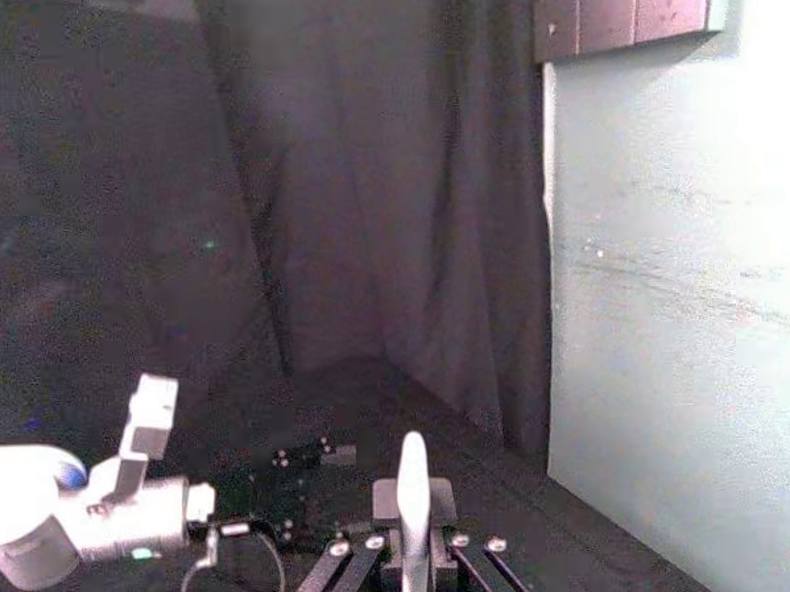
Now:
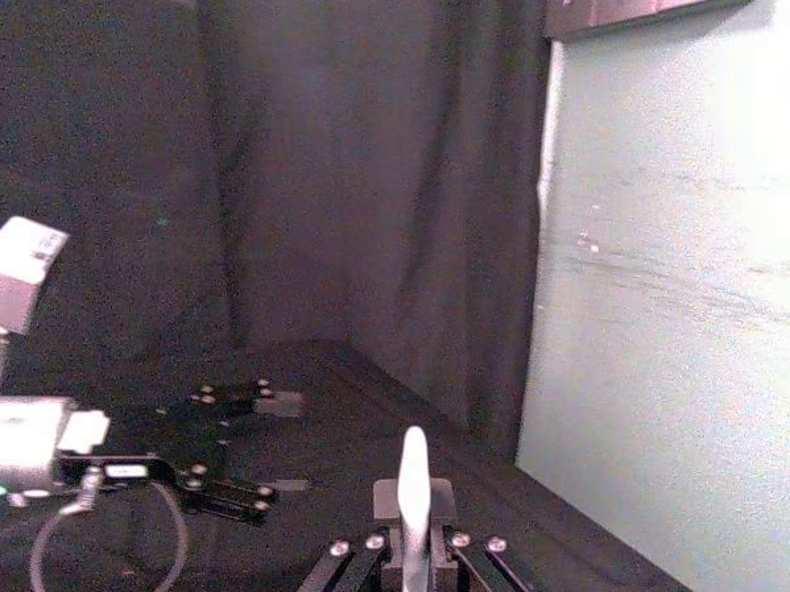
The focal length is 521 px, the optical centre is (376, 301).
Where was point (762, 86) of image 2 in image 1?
[737, 109]
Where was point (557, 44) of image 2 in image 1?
[547, 65]
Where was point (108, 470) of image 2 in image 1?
[222, 530]
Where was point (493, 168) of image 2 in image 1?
[500, 187]
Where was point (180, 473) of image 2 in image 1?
[275, 529]
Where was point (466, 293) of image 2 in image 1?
[487, 301]
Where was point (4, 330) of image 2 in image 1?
[148, 457]
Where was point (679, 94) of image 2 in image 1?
[664, 114]
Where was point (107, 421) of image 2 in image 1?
[214, 491]
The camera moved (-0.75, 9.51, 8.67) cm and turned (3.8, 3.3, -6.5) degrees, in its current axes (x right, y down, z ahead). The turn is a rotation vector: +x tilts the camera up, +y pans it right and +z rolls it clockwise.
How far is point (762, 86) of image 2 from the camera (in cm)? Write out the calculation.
Same point in image 1: (737, 109)
Lens distortion: small
With the camera's turn undone = (737, 109) rotated by (-3.8, -3.3, 6.5) degrees = (704, 191)
Shift in y = 191 - 86 = 105 px
Pixels from centre = 191 - 301 = -110 px
Depth = (focal length × move down - pixels from centre × move ahead) / shift = (521 × 9.51 - (-110) × 8.67) / 105 = (4954.71 - (-953.7)) / 105 = 5908.41 / 105 = 56.3 cm
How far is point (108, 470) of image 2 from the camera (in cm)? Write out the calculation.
Same point in image 1: (222, 530)
Lens distortion: small
With the camera's turn undone = (222, 530) rotated by (-3.8, -3.3, 6.5) degrees = (155, 556)
Shift in y = 556 - 470 = 86 px
Pixels from centre = 556 - 301 = 255 px
Depth = (focal length × move down - pixels from centre × move ahead) / shift = (521 × 9.51 - 255 × 8.67) / 86 = (4954.71 - 2210.85) / 86 = 2743.86 / 86 = 31.9 cm
